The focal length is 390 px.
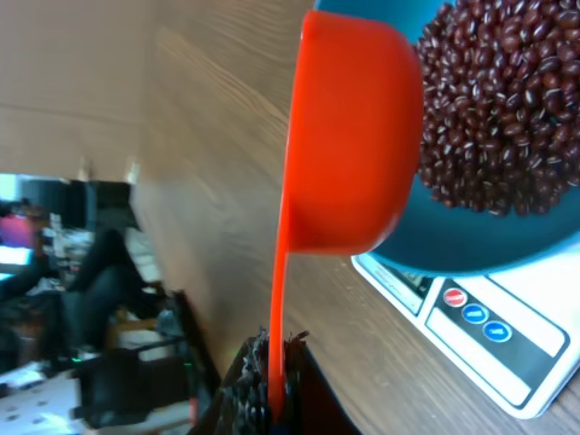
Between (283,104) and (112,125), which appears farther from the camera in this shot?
(112,125)

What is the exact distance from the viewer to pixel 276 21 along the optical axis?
427mm

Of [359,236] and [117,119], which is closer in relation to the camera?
[359,236]

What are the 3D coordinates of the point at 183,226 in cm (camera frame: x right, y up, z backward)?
(-18.2, -1.5, -66.6)

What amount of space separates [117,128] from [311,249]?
2.947 ft

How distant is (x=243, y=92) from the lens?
0.487 m

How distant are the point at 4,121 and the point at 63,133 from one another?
0.346ft

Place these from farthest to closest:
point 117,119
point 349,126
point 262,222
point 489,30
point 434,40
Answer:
point 117,119 → point 262,222 → point 434,40 → point 489,30 → point 349,126

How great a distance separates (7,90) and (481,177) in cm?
86.6

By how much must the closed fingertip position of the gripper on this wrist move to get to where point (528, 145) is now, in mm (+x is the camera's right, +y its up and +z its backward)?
(104, 65, -73)

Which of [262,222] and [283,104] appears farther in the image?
[262,222]

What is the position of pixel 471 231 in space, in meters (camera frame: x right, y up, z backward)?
(0.084, -0.006, -0.182)

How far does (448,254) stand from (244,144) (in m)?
0.358

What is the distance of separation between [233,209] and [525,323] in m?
0.371

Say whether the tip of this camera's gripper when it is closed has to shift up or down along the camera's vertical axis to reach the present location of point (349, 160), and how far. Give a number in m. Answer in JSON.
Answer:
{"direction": "up", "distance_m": 0.048}

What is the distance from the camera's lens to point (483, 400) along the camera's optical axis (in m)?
0.235

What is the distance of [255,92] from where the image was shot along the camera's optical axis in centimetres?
46.3

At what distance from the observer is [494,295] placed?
208mm

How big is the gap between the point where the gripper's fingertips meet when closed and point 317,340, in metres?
0.284

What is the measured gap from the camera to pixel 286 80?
40.7cm

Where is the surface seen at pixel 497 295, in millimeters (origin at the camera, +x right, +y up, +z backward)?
(110, -41, -208)

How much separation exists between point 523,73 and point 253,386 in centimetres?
17.0

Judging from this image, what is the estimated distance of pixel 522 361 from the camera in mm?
199

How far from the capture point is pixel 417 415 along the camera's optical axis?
0.899 feet

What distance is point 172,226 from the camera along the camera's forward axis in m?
0.716

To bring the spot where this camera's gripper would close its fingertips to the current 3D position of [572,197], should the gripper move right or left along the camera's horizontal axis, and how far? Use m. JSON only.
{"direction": "right", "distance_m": 0.115}

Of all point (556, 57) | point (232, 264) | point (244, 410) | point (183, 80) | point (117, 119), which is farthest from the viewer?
point (117, 119)
